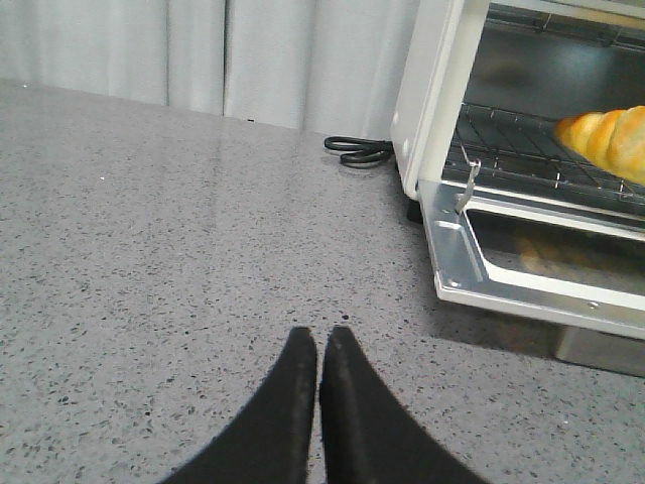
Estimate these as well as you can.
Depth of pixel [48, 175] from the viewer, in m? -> Estimated at 0.392m.
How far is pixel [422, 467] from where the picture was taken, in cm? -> The depth is 6.4cm.
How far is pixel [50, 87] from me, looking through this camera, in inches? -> Looks like 25.0in.
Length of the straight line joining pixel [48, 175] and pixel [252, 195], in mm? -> 158mm or so.
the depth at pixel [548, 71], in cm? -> It's about 53.2cm away.
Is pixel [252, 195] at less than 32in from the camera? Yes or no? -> Yes
